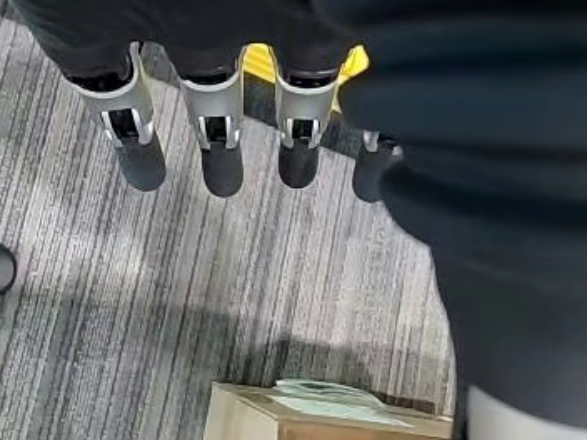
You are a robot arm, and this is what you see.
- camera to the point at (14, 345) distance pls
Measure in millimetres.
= 509
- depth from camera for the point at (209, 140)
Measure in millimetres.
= 182
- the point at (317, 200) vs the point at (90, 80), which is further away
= point at (317, 200)
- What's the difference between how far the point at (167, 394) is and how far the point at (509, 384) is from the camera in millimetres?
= 501
